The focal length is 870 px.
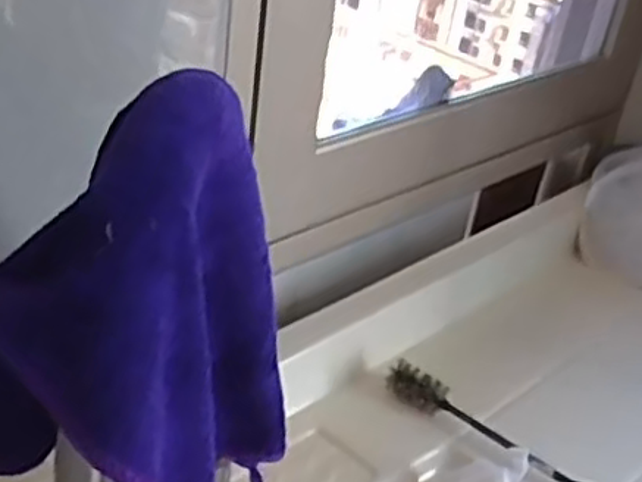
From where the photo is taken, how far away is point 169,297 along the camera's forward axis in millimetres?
302

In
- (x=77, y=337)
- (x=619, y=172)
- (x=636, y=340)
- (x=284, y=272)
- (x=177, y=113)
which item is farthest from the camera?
(x=619, y=172)

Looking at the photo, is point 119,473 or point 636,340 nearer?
point 119,473

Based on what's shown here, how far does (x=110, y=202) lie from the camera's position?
28.6 centimetres

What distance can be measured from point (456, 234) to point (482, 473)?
31.5cm

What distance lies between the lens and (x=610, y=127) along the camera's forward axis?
1.167 meters

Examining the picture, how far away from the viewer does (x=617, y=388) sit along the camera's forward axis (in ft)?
2.864

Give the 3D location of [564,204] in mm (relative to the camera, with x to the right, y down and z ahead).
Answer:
(301, -44, 1089)

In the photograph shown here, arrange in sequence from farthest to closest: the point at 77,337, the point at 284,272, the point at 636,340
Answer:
1. the point at 636,340
2. the point at 284,272
3. the point at 77,337

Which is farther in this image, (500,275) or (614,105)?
(614,105)

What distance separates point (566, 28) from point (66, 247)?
1207 mm

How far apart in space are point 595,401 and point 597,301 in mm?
197

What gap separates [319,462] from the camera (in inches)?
29.70

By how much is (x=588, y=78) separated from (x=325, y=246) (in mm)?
427

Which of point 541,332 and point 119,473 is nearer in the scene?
point 119,473

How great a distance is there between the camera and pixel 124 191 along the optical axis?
28.9 cm

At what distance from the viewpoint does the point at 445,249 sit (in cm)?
94.9

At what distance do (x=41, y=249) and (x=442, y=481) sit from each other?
0.543 meters

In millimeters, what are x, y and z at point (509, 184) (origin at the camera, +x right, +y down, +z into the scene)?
(219, -65, 1026)

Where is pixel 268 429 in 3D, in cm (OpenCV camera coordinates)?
(-2.8, 10.1, 46.3)

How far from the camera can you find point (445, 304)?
92.1cm

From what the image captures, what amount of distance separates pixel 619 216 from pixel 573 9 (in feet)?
1.262

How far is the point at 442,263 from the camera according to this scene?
3.074ft
